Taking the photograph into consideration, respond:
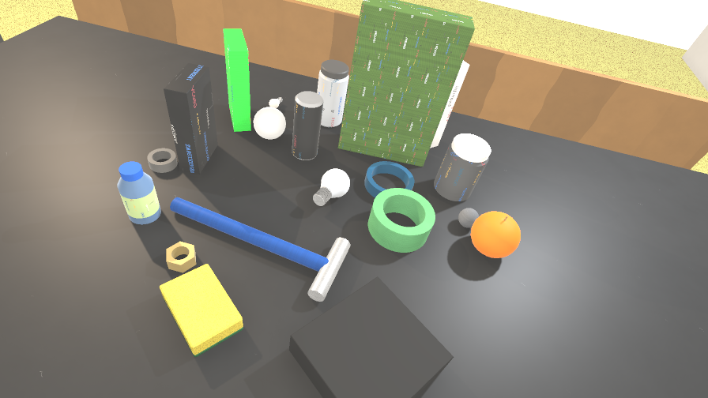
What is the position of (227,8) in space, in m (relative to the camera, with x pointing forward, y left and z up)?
(1.032, 0.335, 0.507)

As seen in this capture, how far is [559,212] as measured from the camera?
32.06 inches

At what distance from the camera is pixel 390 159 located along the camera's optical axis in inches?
33.26

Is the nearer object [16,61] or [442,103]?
[442,103]

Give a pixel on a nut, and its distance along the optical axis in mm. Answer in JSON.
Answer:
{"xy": [178, 251], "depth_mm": 592}

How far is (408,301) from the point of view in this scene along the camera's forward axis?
607mm

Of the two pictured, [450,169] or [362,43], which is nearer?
[362,43]

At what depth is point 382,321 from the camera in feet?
1.726

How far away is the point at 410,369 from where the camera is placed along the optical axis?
1.593 feet

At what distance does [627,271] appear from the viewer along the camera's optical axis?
2.388 ft

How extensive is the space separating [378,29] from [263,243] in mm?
405

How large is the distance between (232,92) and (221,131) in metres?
0.099

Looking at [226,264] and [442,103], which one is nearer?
[226,264]

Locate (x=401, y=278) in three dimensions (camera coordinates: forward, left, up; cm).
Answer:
(63.5, -7.7, -13.0)

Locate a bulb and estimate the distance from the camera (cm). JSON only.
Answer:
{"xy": [332, 186], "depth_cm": 69.9}

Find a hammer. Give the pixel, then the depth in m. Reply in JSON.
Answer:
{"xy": [273, 245], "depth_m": 0.613}

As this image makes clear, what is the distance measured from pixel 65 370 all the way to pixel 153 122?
508mm

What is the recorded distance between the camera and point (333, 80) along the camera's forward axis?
0.808 metres

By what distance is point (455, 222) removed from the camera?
2.447 ft

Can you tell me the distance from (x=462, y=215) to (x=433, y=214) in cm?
7.4
